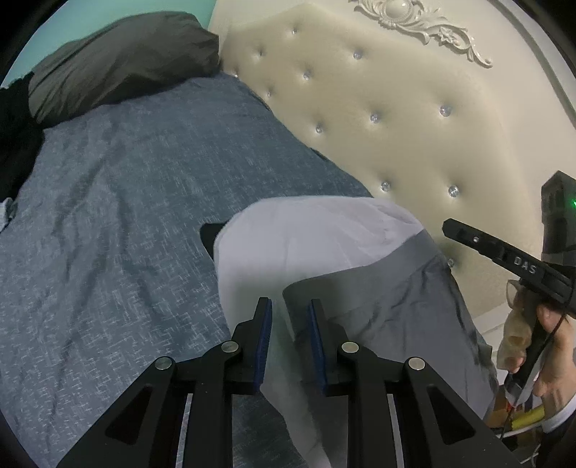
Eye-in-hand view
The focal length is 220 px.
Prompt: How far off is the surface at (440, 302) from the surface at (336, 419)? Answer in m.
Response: Roughly 0.152 m.

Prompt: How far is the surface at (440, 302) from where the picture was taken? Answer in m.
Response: Roughly 0.182 m.

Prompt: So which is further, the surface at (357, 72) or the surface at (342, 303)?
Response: The surface at (357, 72).

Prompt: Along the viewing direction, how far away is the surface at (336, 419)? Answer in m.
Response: Roughly 0.112 m.

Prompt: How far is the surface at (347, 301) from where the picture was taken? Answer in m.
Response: Roughly 0.160 m.

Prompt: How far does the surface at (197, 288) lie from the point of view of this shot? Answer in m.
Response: Roughly 0.246 m.

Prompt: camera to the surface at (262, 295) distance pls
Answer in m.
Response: Roughly 0.163 m.

